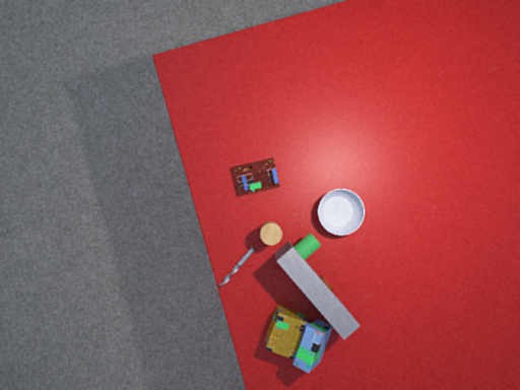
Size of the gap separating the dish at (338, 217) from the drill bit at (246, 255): 129 millimeters
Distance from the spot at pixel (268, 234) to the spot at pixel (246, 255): 77 millimeters
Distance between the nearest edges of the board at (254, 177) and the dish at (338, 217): 77 millimeters
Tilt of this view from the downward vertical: 1°
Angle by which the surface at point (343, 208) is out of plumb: 90°
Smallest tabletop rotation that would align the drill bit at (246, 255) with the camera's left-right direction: 49°
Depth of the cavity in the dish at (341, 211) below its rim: 30 millimeters
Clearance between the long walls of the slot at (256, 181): 27 millimeters
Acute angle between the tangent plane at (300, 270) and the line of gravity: 90°
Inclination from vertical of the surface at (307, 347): 64°
